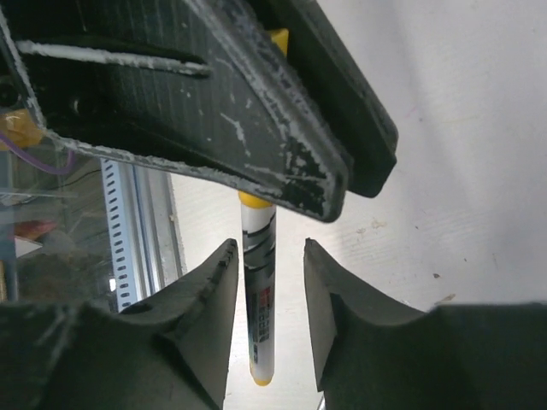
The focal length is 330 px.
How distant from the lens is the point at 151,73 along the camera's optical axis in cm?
7.1

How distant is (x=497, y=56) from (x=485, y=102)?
0.030 meters

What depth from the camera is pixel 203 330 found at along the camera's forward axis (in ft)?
0.250

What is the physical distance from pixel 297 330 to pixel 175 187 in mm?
196

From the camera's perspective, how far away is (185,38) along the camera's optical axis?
2.38 inches

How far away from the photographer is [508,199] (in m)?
0.208

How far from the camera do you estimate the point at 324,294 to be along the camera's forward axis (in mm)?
92

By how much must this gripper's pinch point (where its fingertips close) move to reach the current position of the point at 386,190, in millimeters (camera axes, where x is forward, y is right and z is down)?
(97, 85, -30)

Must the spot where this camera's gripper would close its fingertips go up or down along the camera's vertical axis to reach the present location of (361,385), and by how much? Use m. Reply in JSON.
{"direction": "down", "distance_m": 0.017}

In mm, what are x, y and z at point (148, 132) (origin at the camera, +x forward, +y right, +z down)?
(83, -32, -19)

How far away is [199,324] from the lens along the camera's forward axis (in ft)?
0.233

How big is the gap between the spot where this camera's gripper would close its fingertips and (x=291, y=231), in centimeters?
13.7

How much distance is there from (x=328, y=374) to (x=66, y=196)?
0.521 m

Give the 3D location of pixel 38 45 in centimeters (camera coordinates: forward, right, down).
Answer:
(7.3, -5.3, -3.6)

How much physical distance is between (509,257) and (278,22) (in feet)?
0.698

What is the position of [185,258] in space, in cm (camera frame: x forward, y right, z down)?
(34.7, -9.3, 5.3)

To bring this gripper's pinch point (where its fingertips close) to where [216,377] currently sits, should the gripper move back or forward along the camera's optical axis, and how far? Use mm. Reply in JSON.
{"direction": "back", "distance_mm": 57}

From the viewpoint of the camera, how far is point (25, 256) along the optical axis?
1.784ft

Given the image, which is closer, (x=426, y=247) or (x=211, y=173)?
(x=211, y=173)

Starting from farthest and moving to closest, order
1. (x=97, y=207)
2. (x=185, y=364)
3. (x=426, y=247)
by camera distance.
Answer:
(x=97, y=207), (x=426, y=247), (x=185, y=364)

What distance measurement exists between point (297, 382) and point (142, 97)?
0.266 m

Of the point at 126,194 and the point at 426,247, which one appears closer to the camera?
the point at 426,247

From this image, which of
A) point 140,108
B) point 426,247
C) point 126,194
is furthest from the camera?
point 126,194

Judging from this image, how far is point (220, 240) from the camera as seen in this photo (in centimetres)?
32.5

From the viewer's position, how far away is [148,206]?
1.269ft

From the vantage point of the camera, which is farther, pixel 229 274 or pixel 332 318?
pixel 229 274

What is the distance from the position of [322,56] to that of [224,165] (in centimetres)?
3.0
